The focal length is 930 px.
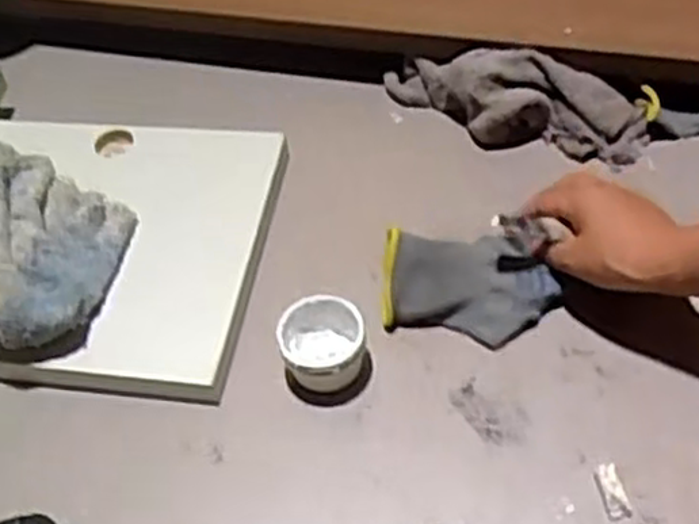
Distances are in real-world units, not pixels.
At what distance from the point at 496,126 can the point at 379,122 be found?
102mm

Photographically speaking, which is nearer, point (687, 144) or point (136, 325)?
point (136, 325)

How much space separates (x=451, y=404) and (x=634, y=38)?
329 mm

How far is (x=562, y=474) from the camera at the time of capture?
59.6cm

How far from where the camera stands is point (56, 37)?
2.866ft

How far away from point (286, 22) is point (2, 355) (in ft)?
1.21

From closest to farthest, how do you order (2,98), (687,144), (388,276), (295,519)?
(295,519) → (388,276) → (687,144) → (2,98)

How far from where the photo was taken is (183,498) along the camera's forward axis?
603mm

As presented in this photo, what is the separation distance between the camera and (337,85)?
0.83 meters

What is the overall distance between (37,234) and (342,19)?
1.017 feet

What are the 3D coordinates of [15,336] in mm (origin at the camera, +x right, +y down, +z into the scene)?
(-227, 51, 625)

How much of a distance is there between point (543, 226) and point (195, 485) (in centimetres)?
29.2

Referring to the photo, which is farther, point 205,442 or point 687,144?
point 687,144

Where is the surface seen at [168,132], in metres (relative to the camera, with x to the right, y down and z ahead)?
(-0.152, -0.109, 0.774)

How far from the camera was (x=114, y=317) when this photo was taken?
0.67 m

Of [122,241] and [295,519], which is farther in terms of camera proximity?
[122,241]

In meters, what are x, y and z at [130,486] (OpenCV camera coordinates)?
(-0.143, 0.147, 0.606)

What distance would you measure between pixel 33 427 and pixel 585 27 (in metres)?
0.52

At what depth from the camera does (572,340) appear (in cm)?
65.1

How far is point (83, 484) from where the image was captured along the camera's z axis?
606 millimetres

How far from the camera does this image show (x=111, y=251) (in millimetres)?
690

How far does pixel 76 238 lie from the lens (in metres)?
0.69

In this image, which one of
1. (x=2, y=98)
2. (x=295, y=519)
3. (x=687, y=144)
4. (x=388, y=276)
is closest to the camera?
(x=295, y=519)
